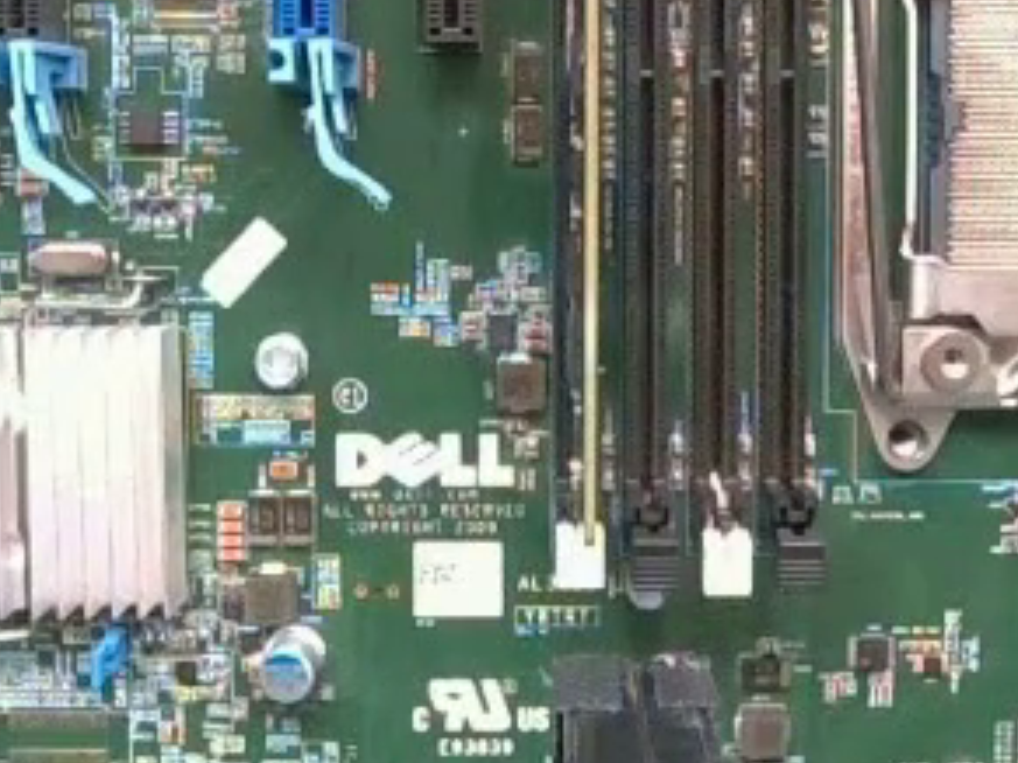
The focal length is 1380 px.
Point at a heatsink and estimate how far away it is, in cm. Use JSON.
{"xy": [19, 449], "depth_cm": 19.9}
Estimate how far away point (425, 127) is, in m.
0.20
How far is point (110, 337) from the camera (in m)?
0.20
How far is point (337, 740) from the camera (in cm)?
20.8
